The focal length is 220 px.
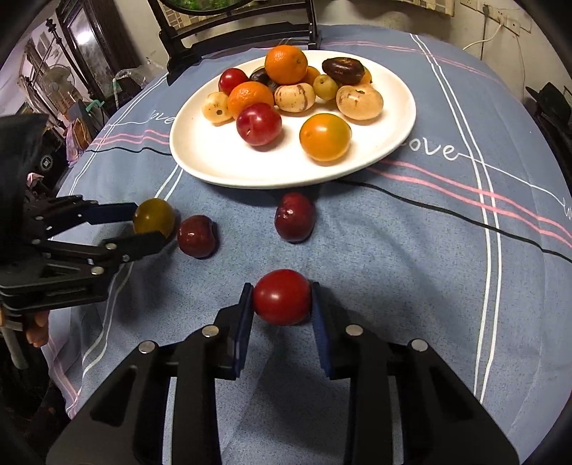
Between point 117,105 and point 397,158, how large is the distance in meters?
1.801

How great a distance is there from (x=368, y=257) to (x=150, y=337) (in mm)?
172

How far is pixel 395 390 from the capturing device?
9.2 cm

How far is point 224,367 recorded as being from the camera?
0.209ft

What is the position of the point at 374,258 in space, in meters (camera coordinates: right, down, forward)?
(0.058, 0.016, 0.132)

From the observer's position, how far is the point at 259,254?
152 mm

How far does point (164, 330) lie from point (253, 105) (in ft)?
0.644

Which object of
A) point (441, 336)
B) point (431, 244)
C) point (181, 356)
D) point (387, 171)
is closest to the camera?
point (181, 356)

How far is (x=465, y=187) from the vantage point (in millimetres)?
134

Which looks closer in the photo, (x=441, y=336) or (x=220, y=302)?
(x=441, y=336)

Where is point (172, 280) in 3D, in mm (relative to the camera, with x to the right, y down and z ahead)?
(-88, 37, 155)

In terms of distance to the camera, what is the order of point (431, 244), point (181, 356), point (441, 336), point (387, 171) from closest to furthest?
point (181, 356), point (441, 336), point (431, 244), point (387, 171)

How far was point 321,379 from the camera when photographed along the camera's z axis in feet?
0.349

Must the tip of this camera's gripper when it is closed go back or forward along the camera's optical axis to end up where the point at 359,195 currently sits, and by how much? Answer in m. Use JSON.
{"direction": "forward", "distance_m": 0.025}

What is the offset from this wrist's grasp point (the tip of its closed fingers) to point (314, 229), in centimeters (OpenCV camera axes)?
(2.0, -3.9, 2.1)

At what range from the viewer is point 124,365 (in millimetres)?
51

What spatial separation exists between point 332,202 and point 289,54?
14.9 cm

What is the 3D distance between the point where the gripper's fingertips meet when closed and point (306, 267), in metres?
0.024

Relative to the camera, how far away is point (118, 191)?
224mm

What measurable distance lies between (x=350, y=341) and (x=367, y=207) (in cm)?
10.3

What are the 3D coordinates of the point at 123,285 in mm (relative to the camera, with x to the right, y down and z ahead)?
(-149, 49, 161)

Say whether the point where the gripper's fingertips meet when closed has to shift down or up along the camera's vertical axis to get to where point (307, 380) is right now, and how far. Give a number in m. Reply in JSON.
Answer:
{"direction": "down", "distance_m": 0.049}

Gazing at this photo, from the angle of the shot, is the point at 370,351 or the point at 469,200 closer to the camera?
the point at 370,351

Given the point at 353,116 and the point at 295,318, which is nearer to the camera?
the point at 295,318

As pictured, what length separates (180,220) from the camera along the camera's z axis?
0.180 m

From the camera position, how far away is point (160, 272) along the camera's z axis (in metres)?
0.161

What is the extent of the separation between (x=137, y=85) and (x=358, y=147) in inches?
60.54
